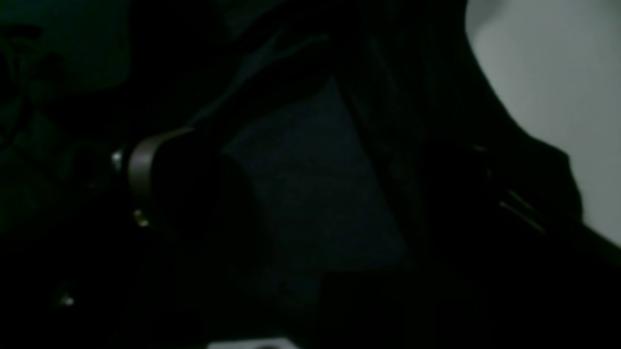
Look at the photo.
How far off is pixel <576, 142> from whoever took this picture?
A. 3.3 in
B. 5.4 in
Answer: B
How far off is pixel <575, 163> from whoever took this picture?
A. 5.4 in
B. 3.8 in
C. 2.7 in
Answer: A
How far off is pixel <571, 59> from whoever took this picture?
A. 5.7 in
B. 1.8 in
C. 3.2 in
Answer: A
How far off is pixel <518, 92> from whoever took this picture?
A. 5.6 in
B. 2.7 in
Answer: A
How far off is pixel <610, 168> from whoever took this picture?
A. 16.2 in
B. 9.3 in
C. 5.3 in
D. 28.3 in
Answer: C
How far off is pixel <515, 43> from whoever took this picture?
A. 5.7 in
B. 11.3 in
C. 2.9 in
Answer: A
